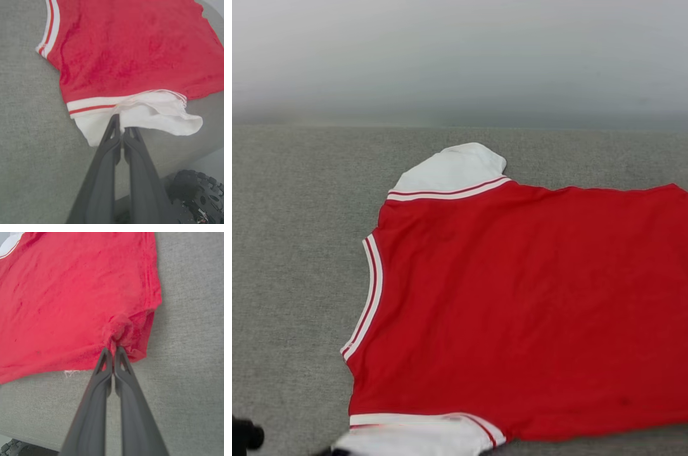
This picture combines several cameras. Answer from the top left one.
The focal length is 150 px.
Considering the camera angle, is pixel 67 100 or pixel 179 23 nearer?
pixel 67 100

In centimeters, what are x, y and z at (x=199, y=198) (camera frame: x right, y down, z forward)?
(27.8, 27.9, 46.3)

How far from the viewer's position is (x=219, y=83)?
0.909 ft

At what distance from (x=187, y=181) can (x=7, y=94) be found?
567 mm

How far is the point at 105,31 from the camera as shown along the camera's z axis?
22.4 centimetres

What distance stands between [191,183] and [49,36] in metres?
0.576

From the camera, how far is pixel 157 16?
28.9cm

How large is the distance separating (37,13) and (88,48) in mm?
79

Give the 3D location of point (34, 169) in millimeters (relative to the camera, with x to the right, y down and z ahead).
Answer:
(-77, 58, 161)

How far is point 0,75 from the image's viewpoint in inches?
6.53

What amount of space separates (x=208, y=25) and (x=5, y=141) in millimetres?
501

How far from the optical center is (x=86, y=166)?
182mm

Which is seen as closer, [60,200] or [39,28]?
[60,200]

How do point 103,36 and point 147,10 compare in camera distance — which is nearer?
point 103,36

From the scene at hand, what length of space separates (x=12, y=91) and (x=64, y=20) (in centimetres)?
11.6

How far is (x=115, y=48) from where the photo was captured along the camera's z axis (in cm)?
22.6

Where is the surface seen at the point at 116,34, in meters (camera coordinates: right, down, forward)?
(0.007, -0.121, 0.234)

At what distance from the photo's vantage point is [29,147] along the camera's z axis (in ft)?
0.535

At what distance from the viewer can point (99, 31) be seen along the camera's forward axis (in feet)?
0.716

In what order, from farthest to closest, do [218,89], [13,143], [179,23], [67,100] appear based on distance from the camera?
[179,23]
[218,89]
[67,100]
[13,143]

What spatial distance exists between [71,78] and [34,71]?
0.039 meters

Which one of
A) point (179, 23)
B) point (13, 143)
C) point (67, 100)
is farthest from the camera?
point (179, 23)

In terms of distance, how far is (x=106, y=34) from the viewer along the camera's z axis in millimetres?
223
